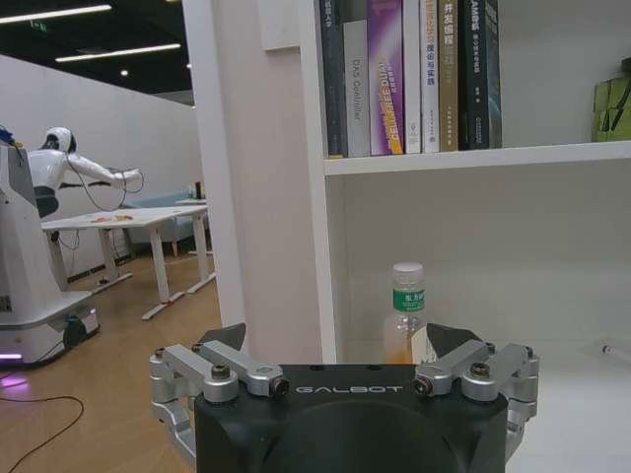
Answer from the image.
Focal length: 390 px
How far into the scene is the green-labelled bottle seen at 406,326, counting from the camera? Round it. Measured from the camera, the green-labelled bottle seen at 406,326 is 0.5 meters away.
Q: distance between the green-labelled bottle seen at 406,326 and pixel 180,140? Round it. The distance separating the green-labelled bottle seen at 406,326 and pixel 180,140 is roughly 5.4 meters.
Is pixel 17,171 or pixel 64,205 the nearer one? The nearer to the camera, of pixel 17,171 and pixel 64,205, is pixel 17,171.
